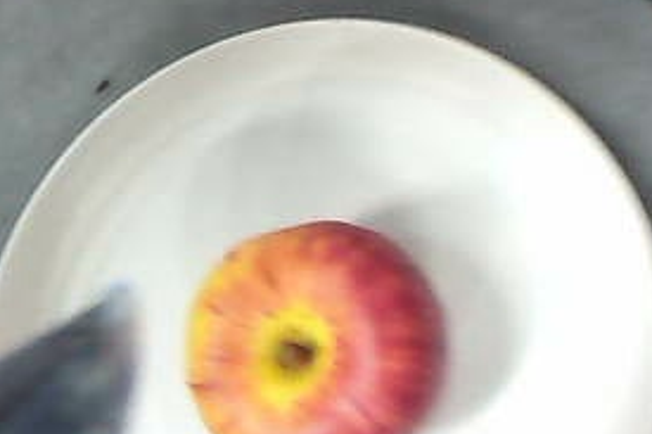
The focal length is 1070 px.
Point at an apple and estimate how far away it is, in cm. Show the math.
Location: (314, 333)
Endpoints: (191, 390), (438, 308)
Size in pixels = √((438 − 191)² + (390 − 308)²) = 260 px
True size ≈ 6.6 cm
Distance from the camera = focal length × true size ÷ size in pixels = 1070 × 6.6 ÷ 260 = 27.2 cm
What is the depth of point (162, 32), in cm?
37.1
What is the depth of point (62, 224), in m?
0.33
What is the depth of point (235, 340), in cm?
26.7
